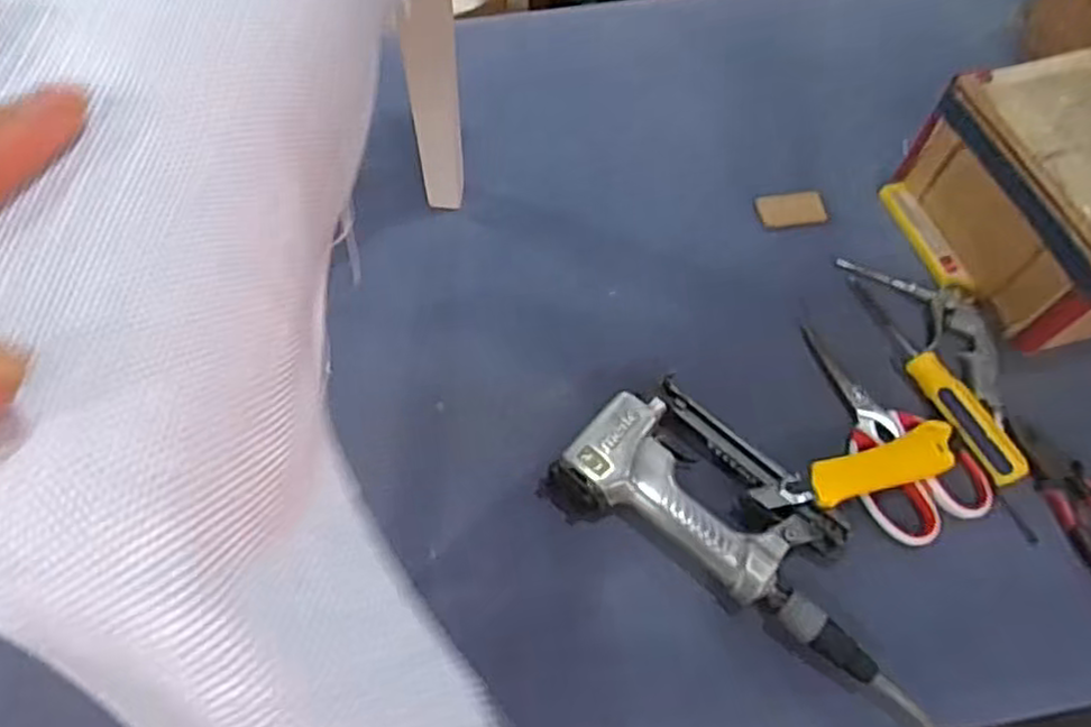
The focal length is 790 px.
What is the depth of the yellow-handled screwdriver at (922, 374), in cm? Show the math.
Edges: (841, 261), (1021, 481)
Real size across the line of sight ≈ 23.7 cm
Size in pixels = √((1021 − 841)² + (481 − 261)²) = 284 px
Depth = focal length × real size ÷ size in pixels = 790 × 23.7 ÷ 284 = 65.9 cm
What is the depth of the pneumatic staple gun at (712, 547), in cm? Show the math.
Edges: (546, 475), (879, 676)
Real size across the line of sight ≈ 29.8 cm
Size in pixels = √((879 − 546)² + (676 − 475)²) = 389 px
Depth = focal length × real size ÷ size in pixels = 790 × 29.8 ÷ 389 = 60.5 cm
